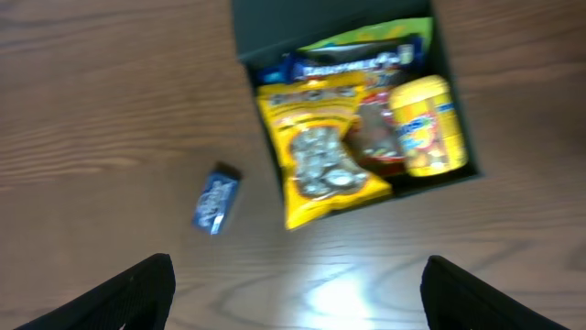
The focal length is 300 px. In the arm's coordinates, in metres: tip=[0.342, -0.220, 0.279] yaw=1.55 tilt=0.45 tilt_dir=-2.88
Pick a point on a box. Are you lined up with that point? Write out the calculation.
Box: at (279, 27)
Spot straight below the gripper: (321, 193)
Error right in the image ≈ -0.046 m
Error up in the image ≈ 0.170 m
Image right, in the arm's axes = (cos(yaw), sin(yaw)) = (cos(1.55), sin(1.55)) = (0.021, 1.000)
Image up, in the arm's axes = (-sin(yaw), cos(yaw)) = (-1.000, 0.021)
Move = error right · image right + error up · image up = -0.046 · (0.021, 1.000) + 0.170 · (-1.000, 0.021) = (-0.171, -0.042) m
Goal = tip + move = (0.342, -0.220) + (-0.171, -0.042) = (0.171, -0.262) m
Length of the move = √((-0.171)² + (-0.042)²) = 0.176 m
Lined up (within 0.02 m)? 0.176 ≥ 0.02, so no
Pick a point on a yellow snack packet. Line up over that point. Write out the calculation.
Yellow snack packet: at (308, 108)
Spot straight below the gripper: (321, 193)
Error right in the image ≈ -0.014 m
Error up in the image ≈ 0.085 m
Image right, in the arm's axes = (cos(yaw), sin(yaw)) = (cos(1.55), sin(1.55)) = (0.021, 1.000)
Image up, in the arm's axes = (-sin(yaw), cos(yaw)) = (-1.000, 0.021)
Move = error right · image right + error up · image up = -0.014 · (0.021, 1.000) + 0.085 · (-1.000, 0.021) = (-0.085, -0.012) m
Goal = tip + move = (0.342, -0.220) + (-0.085, -0.012) = (0.257, -0.232) m
Length of the move = √((-0.085)² + (-0.012)²) = 0.086 m
Lined up already (within 0.02 m)? 0.086 ≥ 0.02, so no
